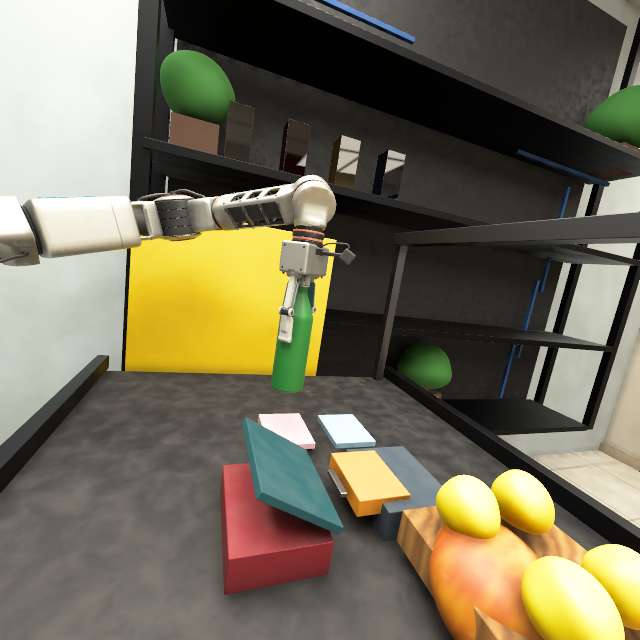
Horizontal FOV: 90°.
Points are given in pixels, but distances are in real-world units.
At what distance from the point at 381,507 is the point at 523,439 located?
270.3 cm

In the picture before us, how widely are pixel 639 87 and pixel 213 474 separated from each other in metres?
2.599

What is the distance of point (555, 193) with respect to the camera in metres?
1.975

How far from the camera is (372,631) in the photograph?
352 millimetres

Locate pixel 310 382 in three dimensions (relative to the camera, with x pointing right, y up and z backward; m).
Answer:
(-0.032, -0.210, -1.069)

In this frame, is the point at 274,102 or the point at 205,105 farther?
the point at 274,102

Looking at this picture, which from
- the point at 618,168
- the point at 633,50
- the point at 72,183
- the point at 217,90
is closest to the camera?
the point at 217,90

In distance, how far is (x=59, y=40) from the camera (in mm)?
1215

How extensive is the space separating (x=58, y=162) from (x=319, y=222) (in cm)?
133.8

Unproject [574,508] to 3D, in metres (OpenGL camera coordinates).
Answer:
(0.476, -0.352, -0.594)

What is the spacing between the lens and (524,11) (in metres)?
1.656

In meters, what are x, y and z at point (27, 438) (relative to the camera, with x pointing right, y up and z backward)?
(-0.479, -0.194, -0.520)

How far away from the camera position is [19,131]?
1.231m

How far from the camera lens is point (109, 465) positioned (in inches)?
21.41

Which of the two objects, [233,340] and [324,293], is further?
[324,293]

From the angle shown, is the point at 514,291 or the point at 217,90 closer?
the point at 217,90

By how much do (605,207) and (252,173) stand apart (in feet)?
8.801

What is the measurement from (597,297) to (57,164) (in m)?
3.513

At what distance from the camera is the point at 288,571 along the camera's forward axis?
38.7cm

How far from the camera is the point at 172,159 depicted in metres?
1.016

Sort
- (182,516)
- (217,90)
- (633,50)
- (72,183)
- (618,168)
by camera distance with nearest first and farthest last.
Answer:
1. (182,516)
2. (217,90)
3. (72,183)
4. (618,168)
5. (633,50)

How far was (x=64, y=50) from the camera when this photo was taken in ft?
4.019

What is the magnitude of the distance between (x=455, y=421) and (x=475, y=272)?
1.291m
